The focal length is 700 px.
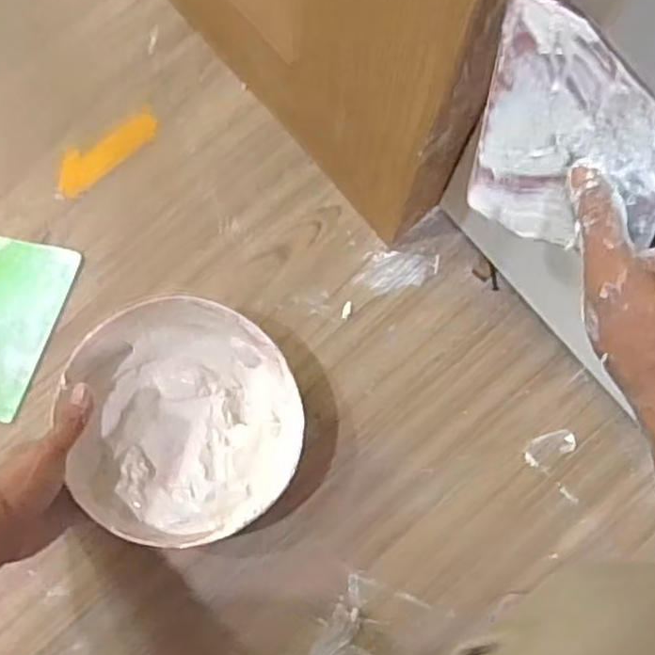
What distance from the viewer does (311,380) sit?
0.674 metres

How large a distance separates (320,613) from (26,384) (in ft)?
1.138

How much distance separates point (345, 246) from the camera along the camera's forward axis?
70.3cm

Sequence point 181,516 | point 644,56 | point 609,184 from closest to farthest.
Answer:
point 609,184 < point 644,56 < point 181,516

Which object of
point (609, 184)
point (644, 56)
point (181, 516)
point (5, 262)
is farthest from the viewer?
point (5, 262)

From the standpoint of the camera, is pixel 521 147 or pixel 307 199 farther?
pixel 307 199

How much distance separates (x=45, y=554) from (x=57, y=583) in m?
0.029

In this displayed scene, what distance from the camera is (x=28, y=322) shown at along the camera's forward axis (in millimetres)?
680

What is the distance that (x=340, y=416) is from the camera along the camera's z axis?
669 millimetres

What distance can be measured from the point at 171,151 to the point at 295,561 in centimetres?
41.1

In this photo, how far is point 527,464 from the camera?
0.663m

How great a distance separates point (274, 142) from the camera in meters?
0.722

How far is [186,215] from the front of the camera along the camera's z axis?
0.704m

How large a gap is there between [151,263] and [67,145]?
0.144 meters

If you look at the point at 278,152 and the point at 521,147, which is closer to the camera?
the point at 521,147

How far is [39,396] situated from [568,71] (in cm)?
53.6

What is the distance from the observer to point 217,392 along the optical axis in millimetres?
654

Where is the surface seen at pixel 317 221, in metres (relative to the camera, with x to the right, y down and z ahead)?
(-0.007, -0.098, 0.707)

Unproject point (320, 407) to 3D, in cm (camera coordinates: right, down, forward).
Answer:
(-0.5, 7.9, 67.0)

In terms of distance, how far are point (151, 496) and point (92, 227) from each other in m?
0.264

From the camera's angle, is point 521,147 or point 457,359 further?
point 457,359

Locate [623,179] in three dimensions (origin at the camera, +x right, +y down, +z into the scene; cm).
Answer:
(14.2, -6.8, 33.9)

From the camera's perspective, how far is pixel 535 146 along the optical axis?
365mm
